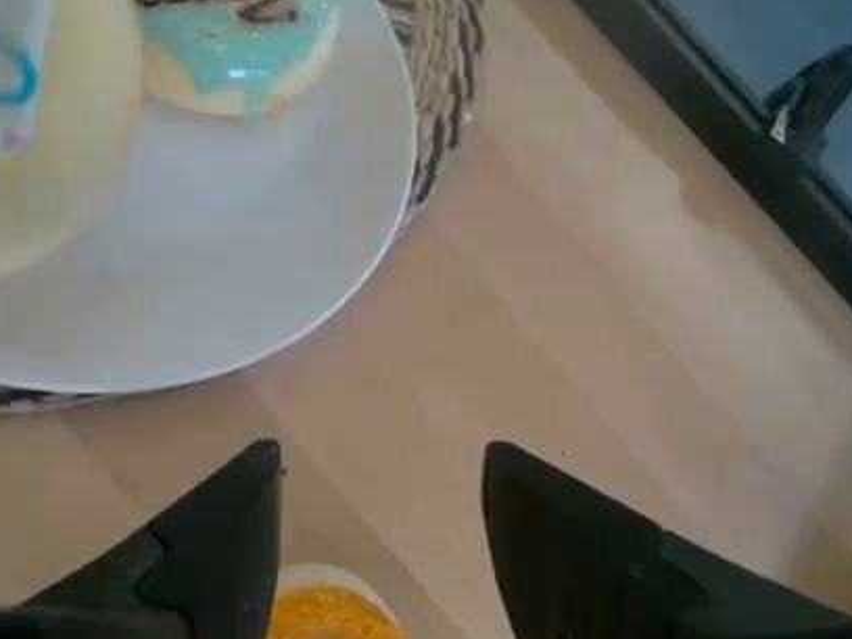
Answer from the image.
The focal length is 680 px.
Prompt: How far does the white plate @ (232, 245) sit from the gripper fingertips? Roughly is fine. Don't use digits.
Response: Five inches.

